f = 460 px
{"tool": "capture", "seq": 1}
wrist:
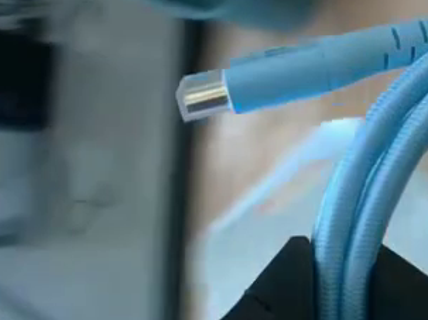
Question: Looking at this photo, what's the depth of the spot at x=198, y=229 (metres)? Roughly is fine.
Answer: Approx. 0.4m.

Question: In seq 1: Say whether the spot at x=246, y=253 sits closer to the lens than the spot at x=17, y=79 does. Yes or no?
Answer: Yes.

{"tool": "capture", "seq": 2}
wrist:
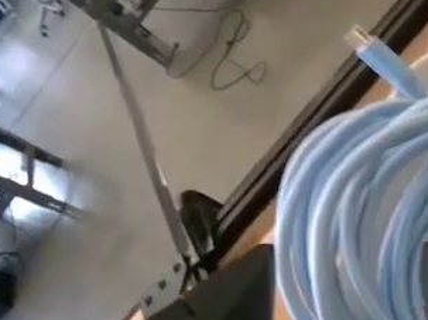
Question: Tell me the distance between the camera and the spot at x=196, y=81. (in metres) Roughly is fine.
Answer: Approx. 2.5m.

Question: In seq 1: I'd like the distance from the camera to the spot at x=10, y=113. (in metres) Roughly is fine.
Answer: Approx. 2.5m.

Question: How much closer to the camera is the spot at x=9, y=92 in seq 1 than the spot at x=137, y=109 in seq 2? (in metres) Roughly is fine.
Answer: 0.5m.

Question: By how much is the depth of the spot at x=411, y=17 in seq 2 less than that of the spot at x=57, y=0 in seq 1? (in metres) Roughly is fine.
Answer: 2.3m.

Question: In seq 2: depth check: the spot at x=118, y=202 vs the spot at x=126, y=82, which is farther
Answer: The spot at x=126, y=82.

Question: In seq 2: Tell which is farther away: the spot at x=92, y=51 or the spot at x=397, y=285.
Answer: The spot at x=92, y=51.

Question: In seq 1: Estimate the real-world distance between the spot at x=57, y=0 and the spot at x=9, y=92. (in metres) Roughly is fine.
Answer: Approx. 0.6m.

